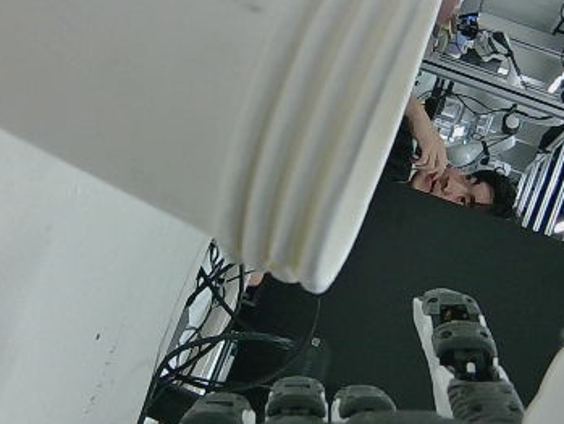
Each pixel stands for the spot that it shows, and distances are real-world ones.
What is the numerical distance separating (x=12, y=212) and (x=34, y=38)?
14.7 cm

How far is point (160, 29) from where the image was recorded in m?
0.133

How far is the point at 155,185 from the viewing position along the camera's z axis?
144mm

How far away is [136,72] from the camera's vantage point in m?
0.135

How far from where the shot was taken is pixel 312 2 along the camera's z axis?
128mm

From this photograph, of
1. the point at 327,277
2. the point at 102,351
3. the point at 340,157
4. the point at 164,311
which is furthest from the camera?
the point at 164,311

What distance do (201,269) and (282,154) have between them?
1.489 feet

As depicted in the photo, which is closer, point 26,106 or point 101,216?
point 26,106

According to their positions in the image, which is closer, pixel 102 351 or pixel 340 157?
pixel 340 157

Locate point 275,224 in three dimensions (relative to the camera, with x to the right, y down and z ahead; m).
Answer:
(-0.001, 0.002, 0.133)

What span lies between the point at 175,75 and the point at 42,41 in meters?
0.029

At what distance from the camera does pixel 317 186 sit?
0.129m

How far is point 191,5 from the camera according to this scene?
13.2 centimetres

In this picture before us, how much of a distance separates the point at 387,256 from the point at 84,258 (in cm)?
42.8

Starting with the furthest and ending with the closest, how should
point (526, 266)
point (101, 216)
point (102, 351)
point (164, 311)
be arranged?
point (526, 266) > point (164, 311) > point (102, 351) > point (101, 216)

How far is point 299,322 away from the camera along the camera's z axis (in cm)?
74.4

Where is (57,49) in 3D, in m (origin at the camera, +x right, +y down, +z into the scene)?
(-0.041, -0.030, 0.141)

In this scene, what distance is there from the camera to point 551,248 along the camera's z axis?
2.283 ft

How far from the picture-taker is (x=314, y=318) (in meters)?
0.730

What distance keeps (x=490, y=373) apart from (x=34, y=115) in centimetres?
11.6

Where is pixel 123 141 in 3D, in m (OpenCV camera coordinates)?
(-0.030, -0.013, 0.142)

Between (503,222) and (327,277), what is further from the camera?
(503,222)
